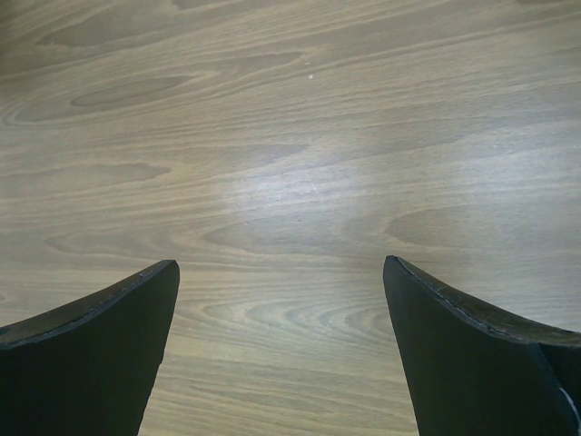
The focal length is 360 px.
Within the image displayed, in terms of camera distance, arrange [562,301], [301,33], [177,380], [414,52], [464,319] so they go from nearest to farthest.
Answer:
1. [464,319]
2. [562,301]
3. [414,52]
4. [301,33]
5. [177,380]

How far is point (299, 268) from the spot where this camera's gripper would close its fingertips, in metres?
0.138

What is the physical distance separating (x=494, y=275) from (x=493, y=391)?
190 millimetres

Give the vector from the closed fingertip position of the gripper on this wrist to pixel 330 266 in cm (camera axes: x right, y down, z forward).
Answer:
(3.5, 1.6, 12.7)

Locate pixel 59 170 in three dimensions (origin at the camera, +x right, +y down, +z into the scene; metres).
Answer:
(-0.252, -0.054, 0.384)

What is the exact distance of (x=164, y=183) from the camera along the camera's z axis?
13.08 inches

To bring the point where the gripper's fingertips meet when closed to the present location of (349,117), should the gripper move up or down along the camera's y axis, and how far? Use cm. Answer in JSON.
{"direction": "up", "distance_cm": 9.6}

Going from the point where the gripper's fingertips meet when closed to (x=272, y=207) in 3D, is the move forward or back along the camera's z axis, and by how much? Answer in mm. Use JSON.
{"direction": "forward", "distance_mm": 143}

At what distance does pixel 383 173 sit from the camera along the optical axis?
0.258 m

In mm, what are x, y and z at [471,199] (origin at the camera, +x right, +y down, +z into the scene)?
(119, -14, 238)

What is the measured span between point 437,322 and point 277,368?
22.9cm

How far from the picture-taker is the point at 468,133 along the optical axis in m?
0.237

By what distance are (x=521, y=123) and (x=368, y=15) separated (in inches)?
5.10

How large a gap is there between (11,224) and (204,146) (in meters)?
0.285

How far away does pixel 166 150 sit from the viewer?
1.082 feet

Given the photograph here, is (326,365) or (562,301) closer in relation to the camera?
(562,301)

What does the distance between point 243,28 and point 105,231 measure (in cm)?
23.6

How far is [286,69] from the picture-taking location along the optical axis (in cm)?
28.3

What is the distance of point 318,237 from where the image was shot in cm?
27.9

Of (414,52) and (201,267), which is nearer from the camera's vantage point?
(414,52)

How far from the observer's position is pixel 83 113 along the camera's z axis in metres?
0.368

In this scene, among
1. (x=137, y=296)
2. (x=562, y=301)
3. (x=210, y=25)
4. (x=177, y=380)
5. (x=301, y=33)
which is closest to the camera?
(x=137, y=296)

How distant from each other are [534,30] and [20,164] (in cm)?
50.3

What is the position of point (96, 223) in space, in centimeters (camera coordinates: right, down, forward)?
(-20.1, 0.3, 36.7)

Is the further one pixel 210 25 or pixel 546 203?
pixel 210 25

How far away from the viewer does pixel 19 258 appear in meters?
0.416

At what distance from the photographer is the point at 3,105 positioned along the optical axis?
416 mm
